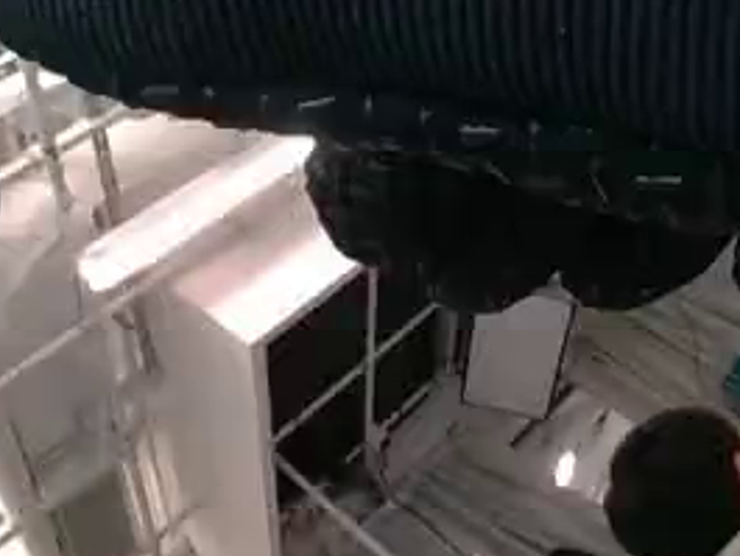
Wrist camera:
- farther item, the surface at (x=90, y=23) vs the surface at (x=721, y=46): the surface at (x=90, y=23)
- the surface at (x=210, y=71) depth (from camera): 8 cm
- the surface at (x=325, y=90) observed depth: 8 cm
- 3D distance between the surface at (x=721, y=46) and the surface at (x=90, y=23): 4 cm
- distance between the surface at (x=210, y=71) and the surface at (x=325, y=90): 1 cm
